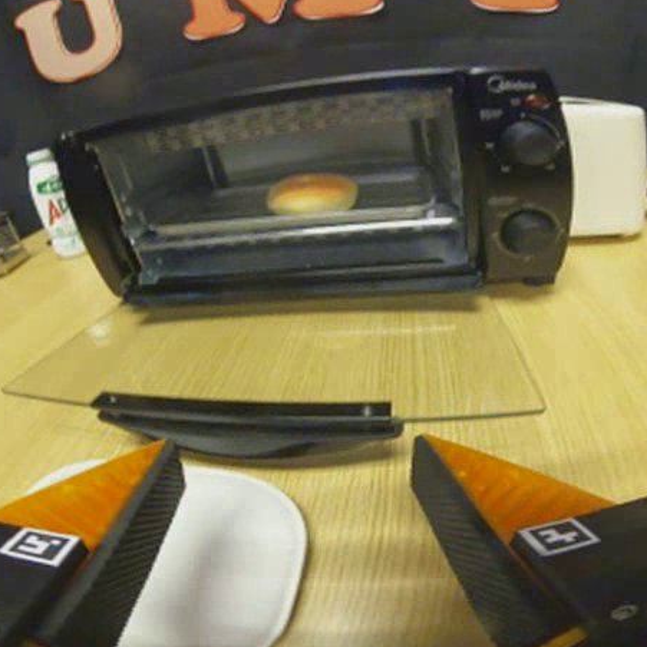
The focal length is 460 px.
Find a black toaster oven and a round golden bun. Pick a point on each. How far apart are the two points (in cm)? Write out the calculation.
Black toaster oven: pixel (525, 182), depth ≈ 26.3 cm
Round golden bun: pixel (313, 191), depth ≈ 36.7 cm
Difference across the image ≈ 13.2 cm
Depth difference = 36.7 - 26.3 = 10.4 cm
Distance = √(difference across the image² + depth difference²) = √(13.2² + 10.4²) = 16.8 cm
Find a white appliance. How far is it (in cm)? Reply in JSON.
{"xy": [608, 167], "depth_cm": 32.7}
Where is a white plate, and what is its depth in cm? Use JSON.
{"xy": [223, 570], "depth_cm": 14.6}
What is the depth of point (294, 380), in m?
0.277
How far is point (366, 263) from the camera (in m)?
0.344
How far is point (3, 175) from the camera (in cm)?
103.6
